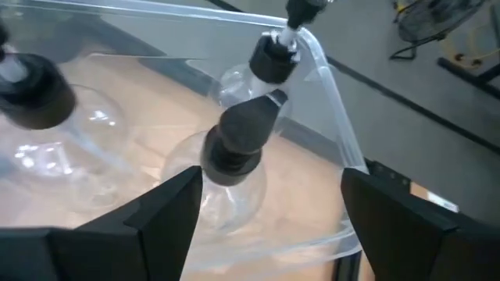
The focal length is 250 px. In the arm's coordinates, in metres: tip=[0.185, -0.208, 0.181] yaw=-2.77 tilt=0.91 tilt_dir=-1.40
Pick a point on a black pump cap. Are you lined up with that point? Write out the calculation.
Black pump cap: pixel (237, 137)
Spot straight below the gripper: (214, 243)
Offset right in the picture ~ -0.016 m (measured parallel to the ground, though from here the point appears right of the landing spot)
Offset up in the picture ~ 0.021 m
Picture right, in the arm's axes = (cos(yaw), sin(yaw)) = (cos(-2.77), sin(-2.77)) = (-0.932, -0.363)
Picture up, in the arm's axes = (-sin(yaw), cos(yaw)) = (0.363, -0.932)
Move = offset right * picture right + offset up * picture up = -0.016 * (-0.932, -0.363) + 0.021 * (0.363, -0.932) = (0.023, -0.014) m
Goal = tip + move = (0.185, -0.208) + (0.023, -0.014) = (0.208, -0.222) m
Distance to move = sqrt(0.023**2 + (-0.014)**2) = 0.027 m
Lined up (within 0.02 m)? 0.027 >= 0.02, so no
